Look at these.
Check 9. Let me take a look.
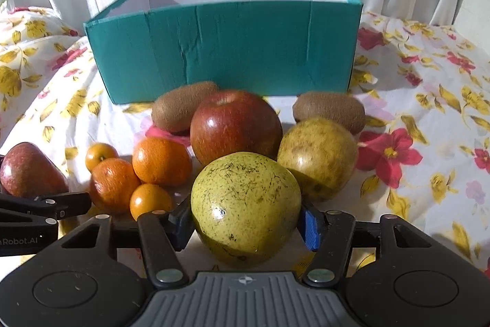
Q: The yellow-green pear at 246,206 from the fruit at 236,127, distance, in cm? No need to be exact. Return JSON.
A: {"value_cm": 8}
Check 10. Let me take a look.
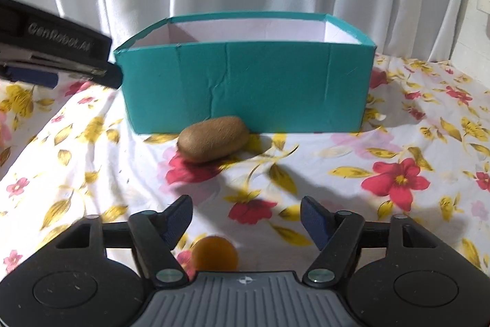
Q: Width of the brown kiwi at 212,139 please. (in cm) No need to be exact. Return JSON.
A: {"value_cm": 4}
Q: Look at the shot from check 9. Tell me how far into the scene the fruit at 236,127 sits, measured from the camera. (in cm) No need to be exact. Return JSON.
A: {"value_cm": 17}
